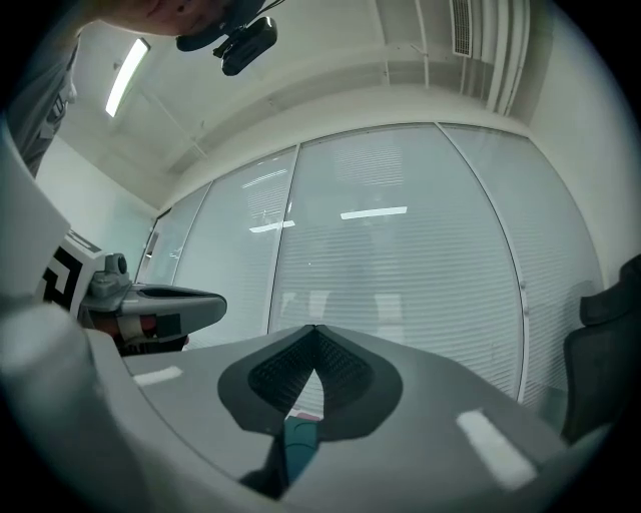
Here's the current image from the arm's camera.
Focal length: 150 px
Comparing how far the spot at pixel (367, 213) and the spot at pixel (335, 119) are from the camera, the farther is the spot at pixel (335, 119).
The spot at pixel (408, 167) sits 62.9 centimetres from the camera.
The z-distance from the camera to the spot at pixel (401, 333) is 41.5 centimetres.
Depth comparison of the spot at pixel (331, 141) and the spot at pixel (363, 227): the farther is the spot at pixel (331, 141).
